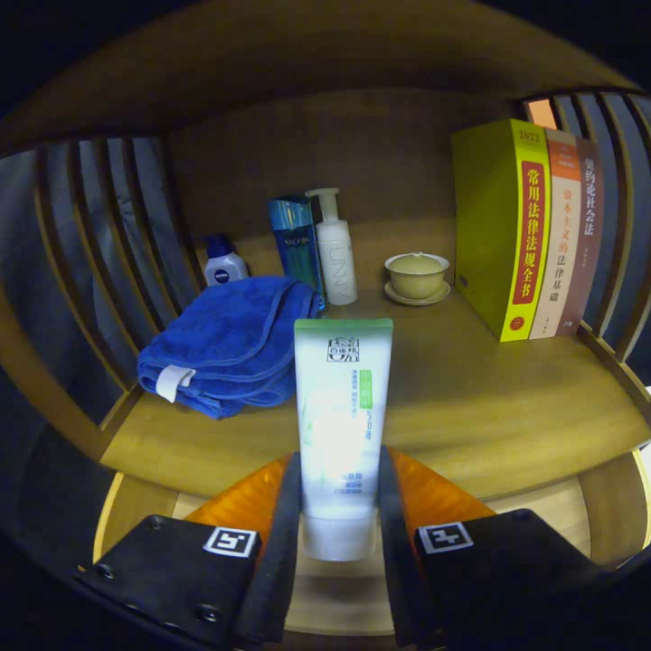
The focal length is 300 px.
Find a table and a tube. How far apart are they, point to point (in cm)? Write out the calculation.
Table: pixel (476, 399), depth ≈ 23.2 cm
Tube: pixel (341, 425), depth ≈ 11.4 cm
Offset in the image plane ≈ 11.9 cm
Depth offset = 23.2 - 11.4 = 11.8 cm
Distance = √(offset in the image plane² + depth offset²) = √(11.9² + 11.8²) = 16.8 cm
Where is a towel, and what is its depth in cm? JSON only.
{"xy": [228, 344], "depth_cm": 24.8}
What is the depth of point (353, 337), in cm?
11.2
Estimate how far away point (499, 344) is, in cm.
28.9
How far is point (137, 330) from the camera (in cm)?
28.9
